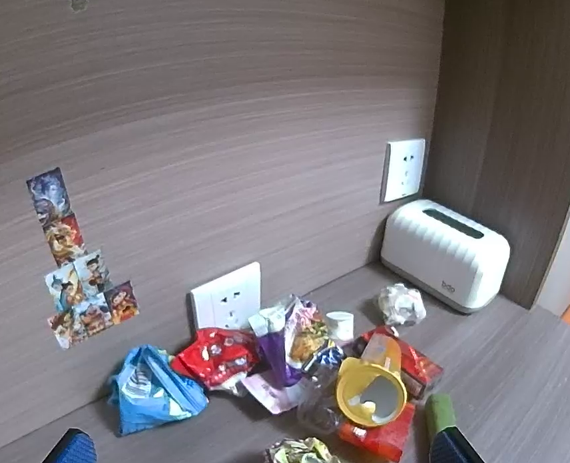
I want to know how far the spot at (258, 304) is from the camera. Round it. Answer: 47 cm
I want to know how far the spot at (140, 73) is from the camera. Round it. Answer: 29 cm
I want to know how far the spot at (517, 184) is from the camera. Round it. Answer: 50 cm
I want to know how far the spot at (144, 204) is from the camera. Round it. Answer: 34 cm
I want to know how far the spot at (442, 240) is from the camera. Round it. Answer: 51 cm
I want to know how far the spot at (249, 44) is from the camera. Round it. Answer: 35 cm
